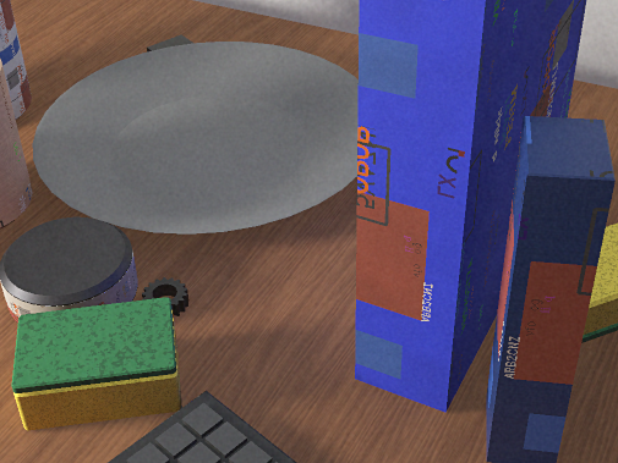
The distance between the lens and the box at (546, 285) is 44.6 centimeters.
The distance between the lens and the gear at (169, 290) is 63.1 centimeters.
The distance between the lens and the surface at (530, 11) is 47.2 centimeters.
